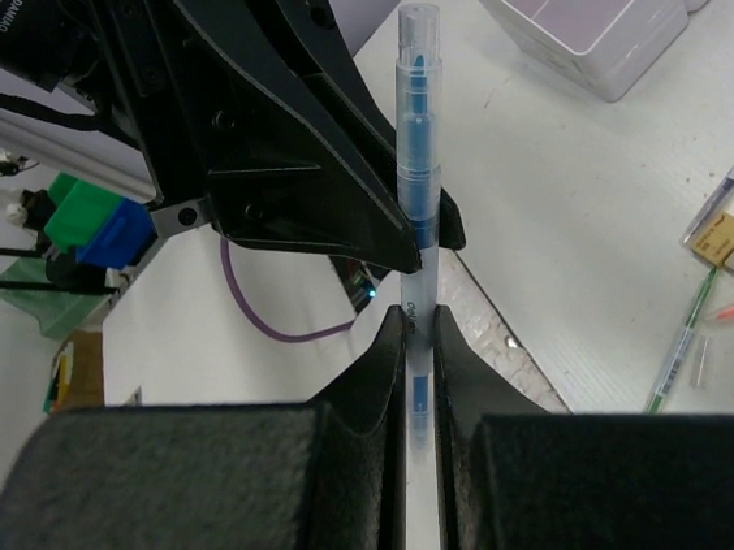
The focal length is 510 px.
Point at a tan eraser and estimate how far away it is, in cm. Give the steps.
Location: (721, 237)
Edge pixels: (706, 226), (733, 249)
Size in pixels = sqrt((733 - 706)^2 + (249 - 226)^2) = 35 px
Actual size ≈ 2.2 cm
Distance from the camera = focal length * actual size / size in pixels = 510 * 2.2 / 35 = 32.1 cm
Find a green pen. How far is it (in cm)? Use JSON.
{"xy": [674, 358], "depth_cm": 33.2}
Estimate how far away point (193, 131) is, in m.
0.15
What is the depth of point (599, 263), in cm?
39.0
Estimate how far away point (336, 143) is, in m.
0.13
